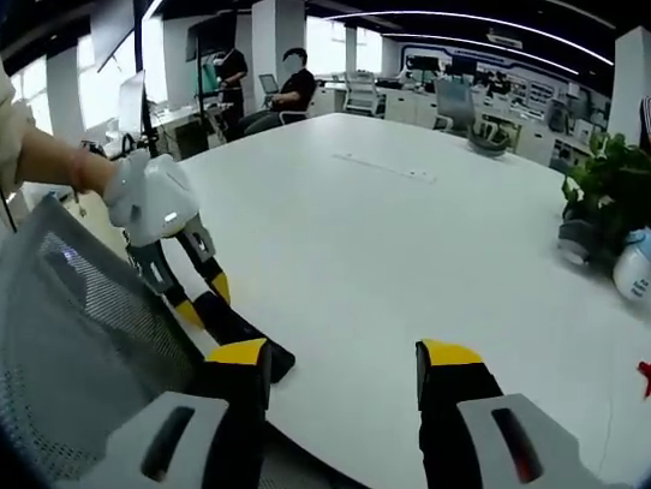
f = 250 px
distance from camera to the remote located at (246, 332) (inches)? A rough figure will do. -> approx. 10 inches
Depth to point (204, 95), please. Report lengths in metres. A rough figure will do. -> approx. 1.61 metres
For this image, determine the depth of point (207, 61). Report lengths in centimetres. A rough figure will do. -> approx. 149 centimetres
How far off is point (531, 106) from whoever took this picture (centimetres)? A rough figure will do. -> approx. 316 centimetres
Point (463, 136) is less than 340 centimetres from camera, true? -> yes
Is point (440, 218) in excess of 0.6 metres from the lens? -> no
